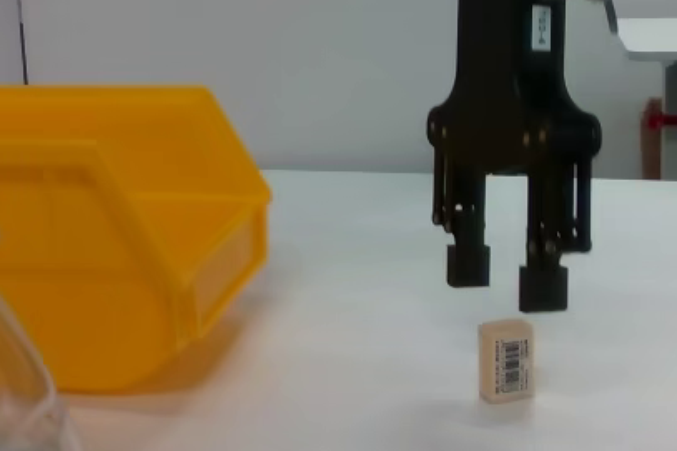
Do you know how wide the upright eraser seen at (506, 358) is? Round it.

Approximately 2 cm.

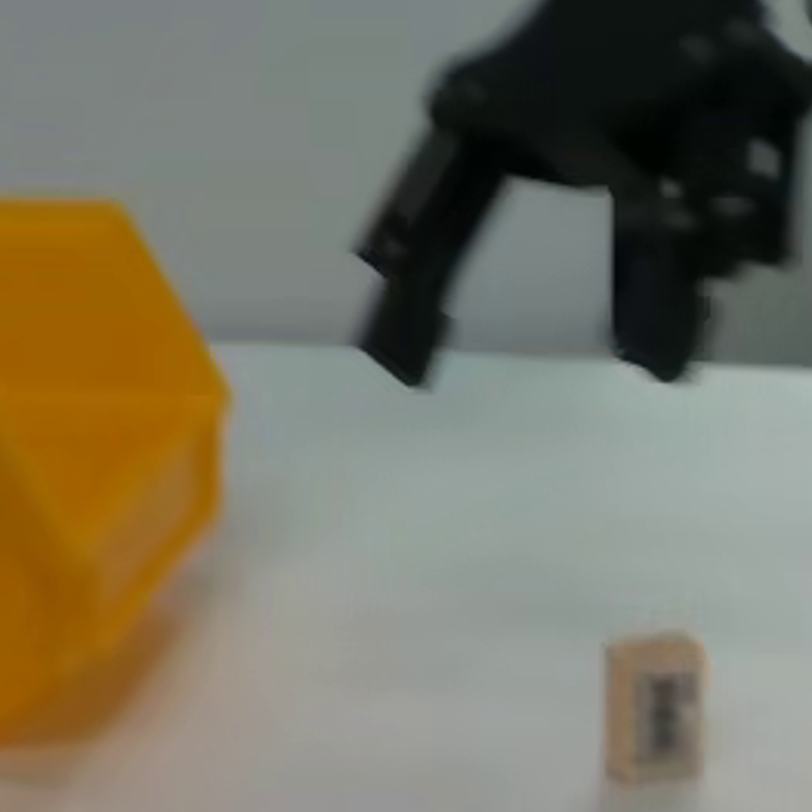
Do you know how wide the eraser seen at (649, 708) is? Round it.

Approximately 2 cm.

